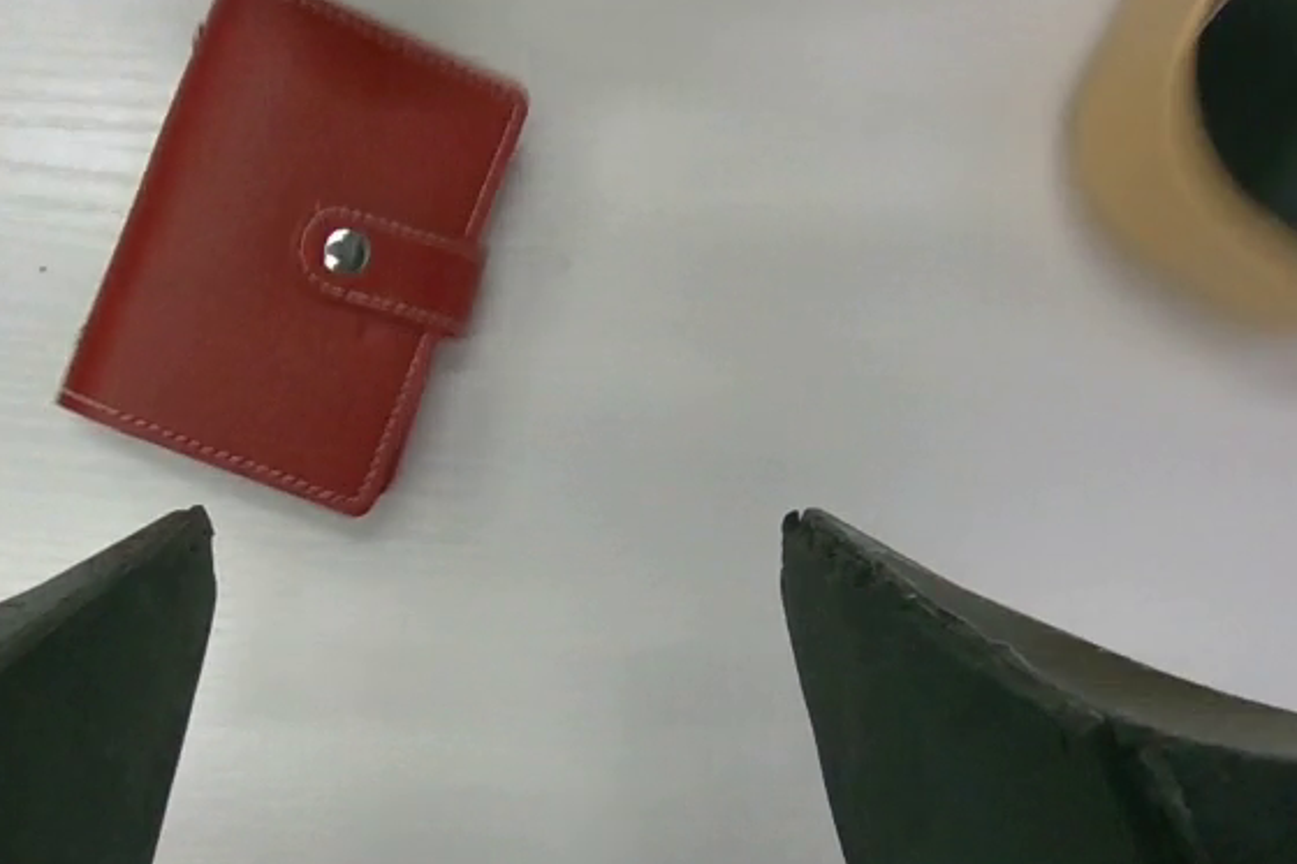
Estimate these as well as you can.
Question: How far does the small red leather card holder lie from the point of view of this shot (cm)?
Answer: 21.3

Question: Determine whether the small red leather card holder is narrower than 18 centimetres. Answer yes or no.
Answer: yes

